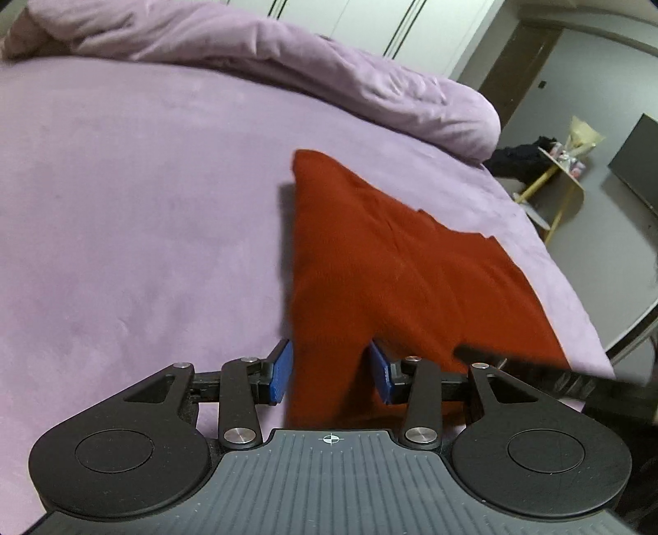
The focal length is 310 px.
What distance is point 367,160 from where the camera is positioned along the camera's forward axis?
19.19 inches

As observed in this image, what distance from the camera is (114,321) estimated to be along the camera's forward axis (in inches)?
6.31

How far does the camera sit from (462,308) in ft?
0.89

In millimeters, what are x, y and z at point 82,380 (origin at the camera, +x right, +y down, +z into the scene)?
(-141, 63, 126)

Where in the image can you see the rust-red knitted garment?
(391,263)

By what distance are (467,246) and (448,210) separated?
5.16 inches

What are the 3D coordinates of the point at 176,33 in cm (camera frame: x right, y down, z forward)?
(-37.5, -59.1, 51.7)

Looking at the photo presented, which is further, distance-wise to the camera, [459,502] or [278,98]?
[278,98]

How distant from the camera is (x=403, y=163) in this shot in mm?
553

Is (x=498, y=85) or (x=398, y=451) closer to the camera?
(x=398, y=451)

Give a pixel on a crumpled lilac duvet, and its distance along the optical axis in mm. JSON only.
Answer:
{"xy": [329, 69], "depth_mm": 621}

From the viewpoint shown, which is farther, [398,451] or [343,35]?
[343,35]

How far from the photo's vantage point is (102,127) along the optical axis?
29.1cm

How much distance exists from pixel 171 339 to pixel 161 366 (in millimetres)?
20

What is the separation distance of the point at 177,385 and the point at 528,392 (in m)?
0.10

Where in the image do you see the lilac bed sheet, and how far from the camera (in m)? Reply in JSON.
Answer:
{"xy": [123, 205], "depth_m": 0.227}

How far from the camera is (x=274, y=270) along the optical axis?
24.5 centimetres

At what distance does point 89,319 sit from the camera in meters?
0.15

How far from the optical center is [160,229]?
0.747 ft
